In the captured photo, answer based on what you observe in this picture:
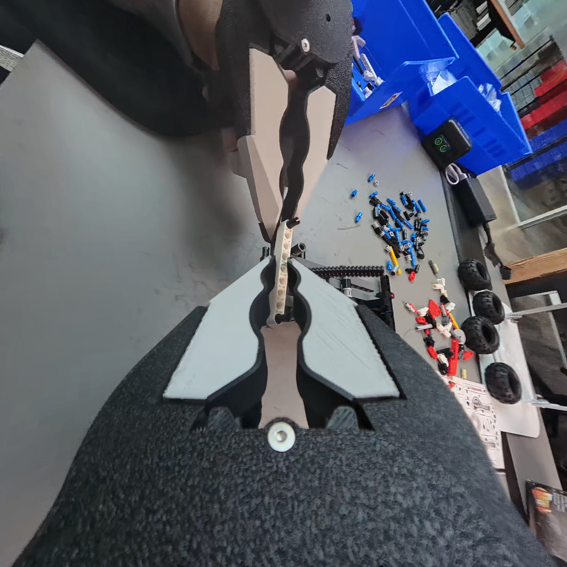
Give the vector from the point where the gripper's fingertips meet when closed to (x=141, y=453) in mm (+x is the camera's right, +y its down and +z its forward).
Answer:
(-31, 52, -100)

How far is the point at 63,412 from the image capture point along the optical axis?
0.431 ft

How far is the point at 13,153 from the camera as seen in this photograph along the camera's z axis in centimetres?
15.3

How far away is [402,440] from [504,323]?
53.4cm

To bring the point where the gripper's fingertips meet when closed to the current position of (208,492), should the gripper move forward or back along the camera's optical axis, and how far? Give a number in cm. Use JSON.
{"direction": "back", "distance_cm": 10.9}

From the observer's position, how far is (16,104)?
0.161m

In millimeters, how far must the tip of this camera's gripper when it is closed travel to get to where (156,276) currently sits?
96

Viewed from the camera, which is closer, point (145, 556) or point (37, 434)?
point (145, 556)

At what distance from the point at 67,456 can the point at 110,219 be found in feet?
0.474

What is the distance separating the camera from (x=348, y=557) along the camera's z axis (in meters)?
0.037

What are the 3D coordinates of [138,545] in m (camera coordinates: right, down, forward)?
(-0.023, 0.042, 0.038)

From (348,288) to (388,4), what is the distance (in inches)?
23.01

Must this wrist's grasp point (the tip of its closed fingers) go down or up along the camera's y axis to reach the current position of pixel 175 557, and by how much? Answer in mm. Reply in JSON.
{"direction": "down", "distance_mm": 57}

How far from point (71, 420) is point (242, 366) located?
0.132 meters

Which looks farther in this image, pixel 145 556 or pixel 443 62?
pixel 443 62

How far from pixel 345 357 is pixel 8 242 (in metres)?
0.198

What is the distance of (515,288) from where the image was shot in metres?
1.672

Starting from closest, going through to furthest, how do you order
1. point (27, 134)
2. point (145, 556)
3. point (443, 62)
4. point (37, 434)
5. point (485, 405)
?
point (145, 556)
point (37, 434)
point (27, 134)
point (485, 405)
point (443, 62)

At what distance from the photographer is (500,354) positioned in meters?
0.383

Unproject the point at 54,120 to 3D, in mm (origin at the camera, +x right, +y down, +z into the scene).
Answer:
(-164, -117, 170)

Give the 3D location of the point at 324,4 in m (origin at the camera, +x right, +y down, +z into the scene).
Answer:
(0.023, -0.160, 0.136)

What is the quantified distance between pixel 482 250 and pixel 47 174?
668 millimetres

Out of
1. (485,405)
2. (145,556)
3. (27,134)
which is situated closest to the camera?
(145,556)

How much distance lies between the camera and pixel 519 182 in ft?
11.924

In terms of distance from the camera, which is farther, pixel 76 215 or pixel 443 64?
pixel 443 64

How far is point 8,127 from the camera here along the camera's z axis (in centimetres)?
15.5

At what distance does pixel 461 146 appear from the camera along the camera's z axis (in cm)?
46.0
